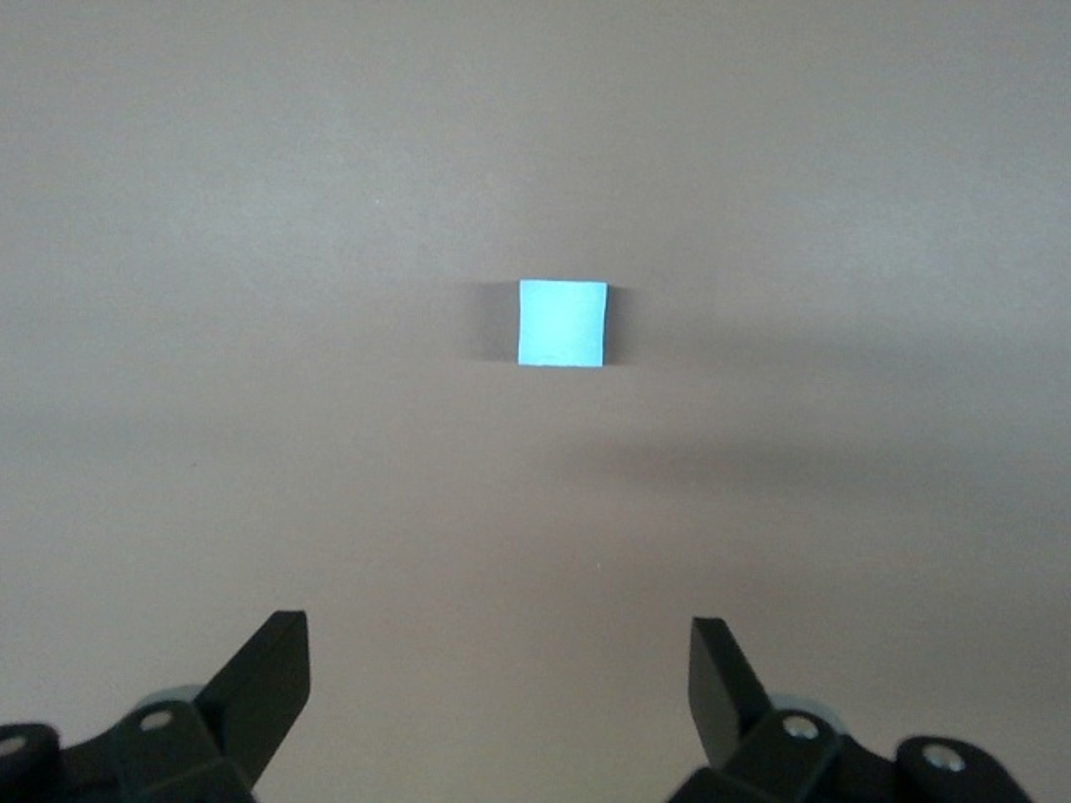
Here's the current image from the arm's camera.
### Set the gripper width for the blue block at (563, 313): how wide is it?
roughly 5.8 cm

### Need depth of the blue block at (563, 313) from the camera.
roughly 45.0 cm

